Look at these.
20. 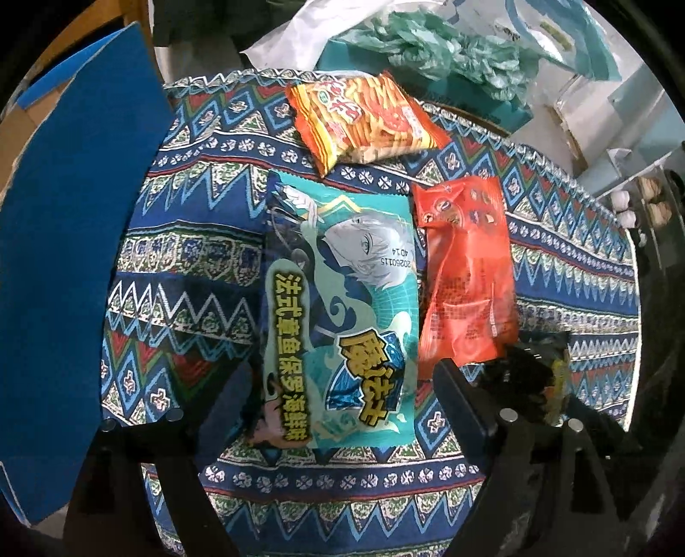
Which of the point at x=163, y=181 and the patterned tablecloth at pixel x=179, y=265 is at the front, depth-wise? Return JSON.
{"answer": "patterned tablecloth at pixel x=179, y=265"}
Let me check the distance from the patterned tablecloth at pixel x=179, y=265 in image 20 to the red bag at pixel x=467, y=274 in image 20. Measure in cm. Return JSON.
{"answer_cm": 17.0}
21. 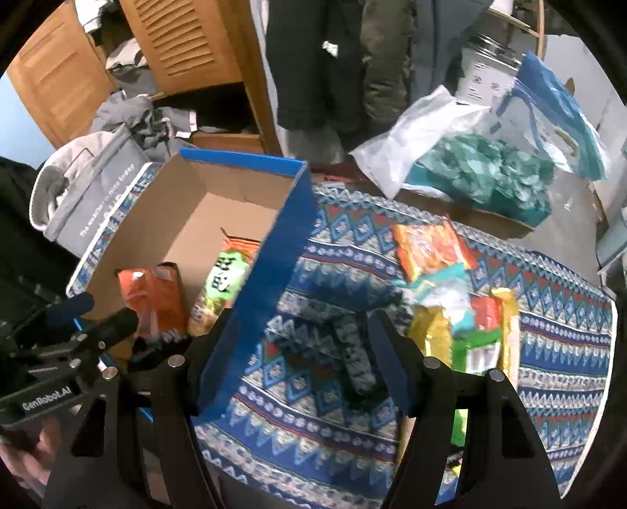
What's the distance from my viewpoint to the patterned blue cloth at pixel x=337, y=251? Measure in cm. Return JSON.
{"answer_cm": 31.0}
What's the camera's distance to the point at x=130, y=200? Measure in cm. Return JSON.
{"answer_cm": 45.6}
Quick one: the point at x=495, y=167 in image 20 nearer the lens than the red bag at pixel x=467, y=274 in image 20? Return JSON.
{"answer": false}
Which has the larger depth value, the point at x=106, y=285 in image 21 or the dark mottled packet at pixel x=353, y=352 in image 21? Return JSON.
{"answer": "point at x=106, y=285 in image 21"}
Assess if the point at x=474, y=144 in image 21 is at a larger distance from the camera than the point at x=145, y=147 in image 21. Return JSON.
{"answer": false}
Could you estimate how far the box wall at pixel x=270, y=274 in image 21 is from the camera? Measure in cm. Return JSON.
{"answer_cm": 24.6}
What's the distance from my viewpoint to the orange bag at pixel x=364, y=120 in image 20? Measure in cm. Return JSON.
{"answer_cm": 13.7}
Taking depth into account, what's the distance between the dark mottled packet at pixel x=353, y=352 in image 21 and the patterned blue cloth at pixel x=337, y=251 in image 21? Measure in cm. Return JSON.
{"answer_cm": 13.4}
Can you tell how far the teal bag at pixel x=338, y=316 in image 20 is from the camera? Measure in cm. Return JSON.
{"answer_cm": 13.2}
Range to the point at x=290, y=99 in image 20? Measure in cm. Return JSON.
{"answer_cm": 14.6}
